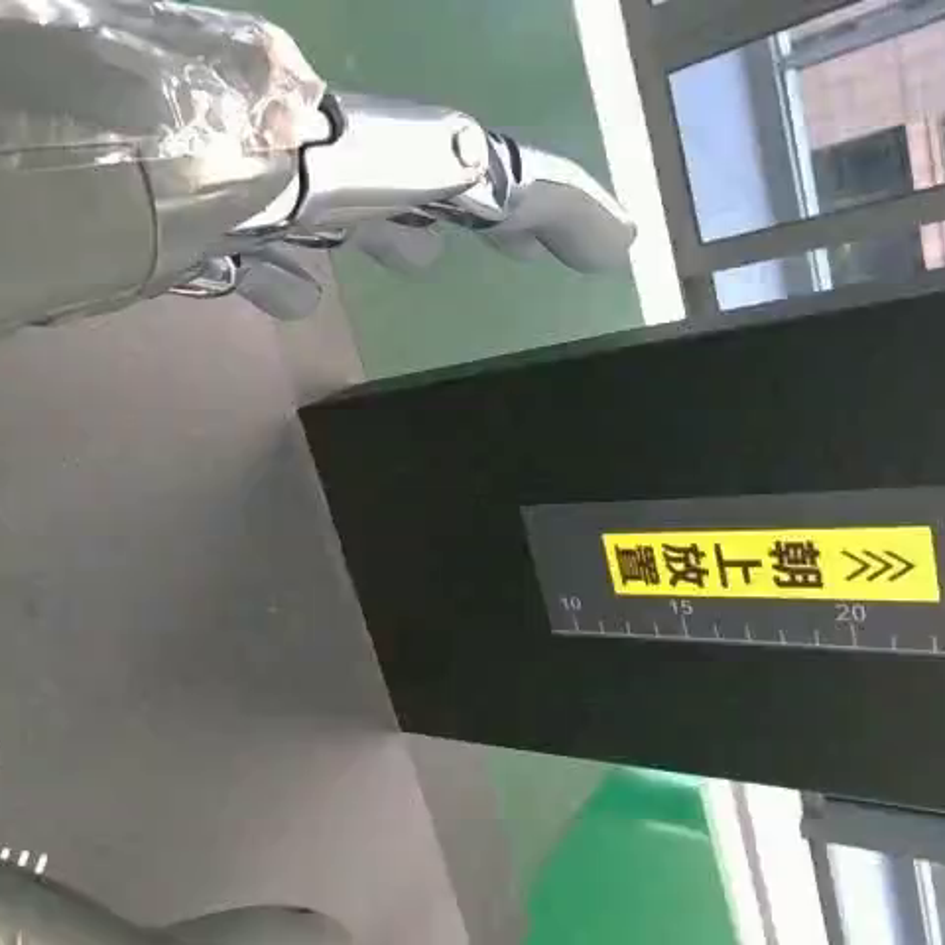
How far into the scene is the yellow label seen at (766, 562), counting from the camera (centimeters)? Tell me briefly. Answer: The yellow label seen at (766, 562) is at a depth of 22.1 cm.
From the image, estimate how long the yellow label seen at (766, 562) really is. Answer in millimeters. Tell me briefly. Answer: Measured along its longest side, the yellow label seen at (766, 562) is about 85 mm.
